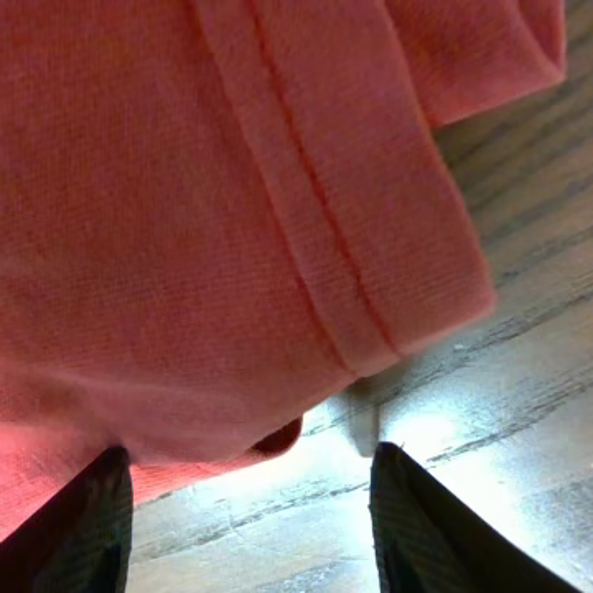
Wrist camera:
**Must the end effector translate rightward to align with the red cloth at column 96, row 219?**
no

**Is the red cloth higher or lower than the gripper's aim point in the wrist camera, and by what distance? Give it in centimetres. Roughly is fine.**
up 5

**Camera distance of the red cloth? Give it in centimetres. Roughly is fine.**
6

